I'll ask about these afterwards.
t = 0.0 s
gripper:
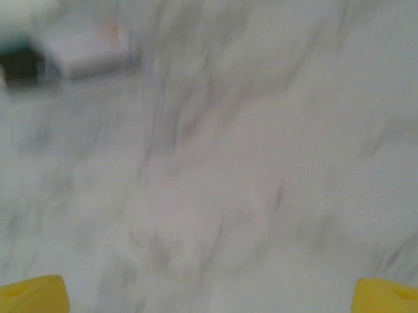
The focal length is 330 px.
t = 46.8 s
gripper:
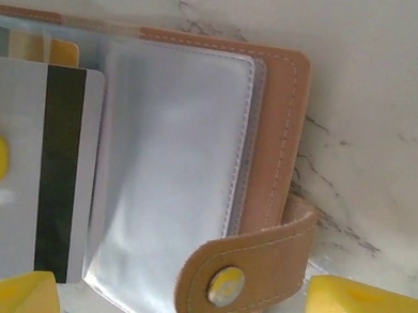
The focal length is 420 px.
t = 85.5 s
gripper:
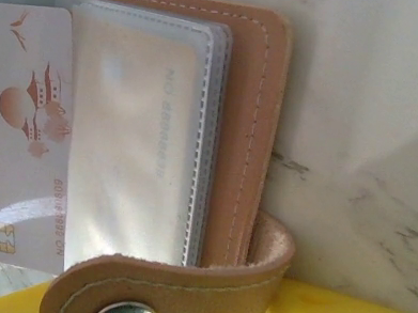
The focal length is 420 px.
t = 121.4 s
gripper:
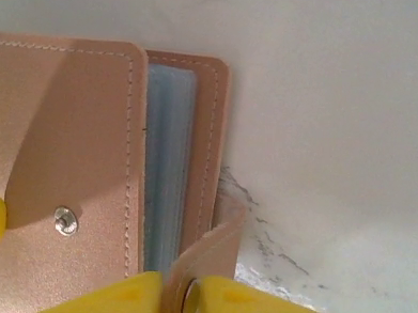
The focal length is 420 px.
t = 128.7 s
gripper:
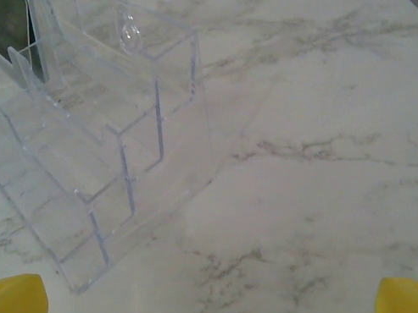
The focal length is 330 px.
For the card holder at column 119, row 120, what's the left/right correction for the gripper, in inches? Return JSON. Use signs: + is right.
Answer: {"right_in": -2.7}
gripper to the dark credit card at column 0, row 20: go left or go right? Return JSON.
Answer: {"value": "left"}
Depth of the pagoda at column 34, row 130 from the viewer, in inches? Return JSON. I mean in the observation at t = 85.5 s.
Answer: {"value_in": 4.8}
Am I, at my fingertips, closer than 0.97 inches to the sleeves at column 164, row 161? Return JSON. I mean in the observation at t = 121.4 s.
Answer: {"value": false}
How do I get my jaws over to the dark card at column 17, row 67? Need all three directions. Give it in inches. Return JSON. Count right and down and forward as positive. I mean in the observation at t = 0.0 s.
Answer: {"right_in": -7.4, "down_in": -1.0, "forward_in": 10.1}
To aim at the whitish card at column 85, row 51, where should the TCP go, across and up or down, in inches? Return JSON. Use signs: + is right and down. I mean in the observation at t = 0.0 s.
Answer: {"right_in": -4.3, "down_in": -1.7}
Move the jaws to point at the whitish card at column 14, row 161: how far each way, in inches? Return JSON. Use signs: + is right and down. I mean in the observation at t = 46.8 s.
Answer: {"right_in": -2.3, "down_in": -0.1}
